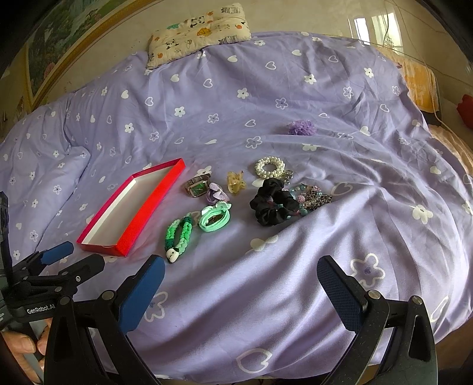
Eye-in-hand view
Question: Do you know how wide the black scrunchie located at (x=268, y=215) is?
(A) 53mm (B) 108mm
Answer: (A)

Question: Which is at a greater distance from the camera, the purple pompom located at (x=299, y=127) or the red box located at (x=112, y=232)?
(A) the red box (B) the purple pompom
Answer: (B)

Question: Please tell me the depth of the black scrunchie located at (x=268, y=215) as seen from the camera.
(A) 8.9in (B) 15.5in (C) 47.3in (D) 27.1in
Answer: (A)

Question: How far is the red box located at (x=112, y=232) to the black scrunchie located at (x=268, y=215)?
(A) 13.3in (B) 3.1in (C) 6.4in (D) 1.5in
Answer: (A)

